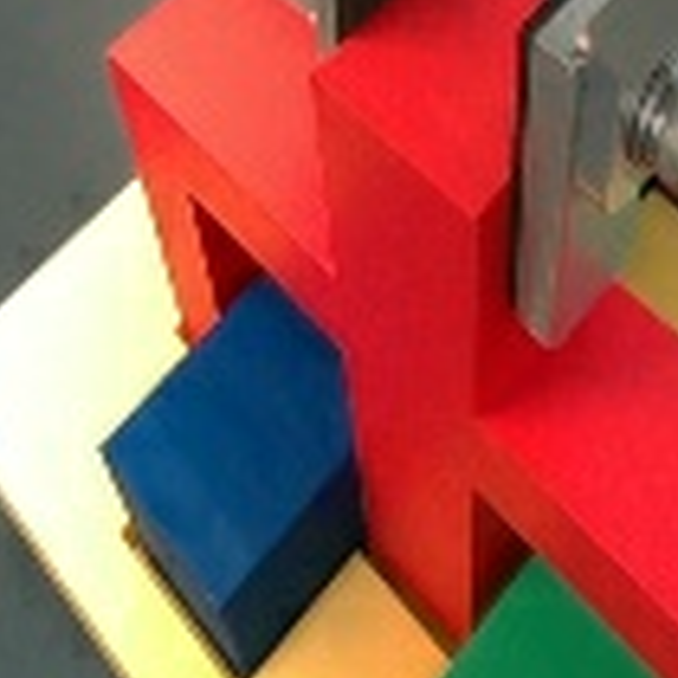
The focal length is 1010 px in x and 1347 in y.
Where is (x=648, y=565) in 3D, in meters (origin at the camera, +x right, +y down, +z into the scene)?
(0.044, 0.024, 0.141)

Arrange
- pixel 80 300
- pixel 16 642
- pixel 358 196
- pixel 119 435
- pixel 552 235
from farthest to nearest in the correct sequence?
pixel 16 642
pixel 80 300
pixel 119 435
pixel 358 196
pixel 552 235

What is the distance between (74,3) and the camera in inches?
14.78

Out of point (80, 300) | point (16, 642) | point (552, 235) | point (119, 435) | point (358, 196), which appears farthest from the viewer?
point (16, 642)

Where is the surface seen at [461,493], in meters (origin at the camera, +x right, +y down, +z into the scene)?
(0.021, 0.020, 0.171)

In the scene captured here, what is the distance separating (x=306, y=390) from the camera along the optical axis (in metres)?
0.198

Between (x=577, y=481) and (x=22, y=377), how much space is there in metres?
0.144

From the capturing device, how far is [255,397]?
0.198 m

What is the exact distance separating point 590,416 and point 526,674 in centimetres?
3.9

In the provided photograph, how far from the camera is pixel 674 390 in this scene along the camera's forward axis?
0.501 feet

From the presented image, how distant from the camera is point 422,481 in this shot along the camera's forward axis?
18.2 cm

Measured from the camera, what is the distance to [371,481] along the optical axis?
0.199m

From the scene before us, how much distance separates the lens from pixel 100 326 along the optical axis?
24.5 centimetres

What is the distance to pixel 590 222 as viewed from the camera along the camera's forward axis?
0.130 m

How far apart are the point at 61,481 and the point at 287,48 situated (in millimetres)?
90

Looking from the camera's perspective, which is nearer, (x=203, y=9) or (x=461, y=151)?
(x=461, y=151)

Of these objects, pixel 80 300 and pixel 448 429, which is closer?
pixel 448 429

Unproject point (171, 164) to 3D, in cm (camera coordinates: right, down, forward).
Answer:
(-3.3, -2.6, 20.4)

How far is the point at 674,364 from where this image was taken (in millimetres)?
155

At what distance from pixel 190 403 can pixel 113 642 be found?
0.043 meters

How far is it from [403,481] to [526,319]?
5.3cm

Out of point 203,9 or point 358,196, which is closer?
point 358,196
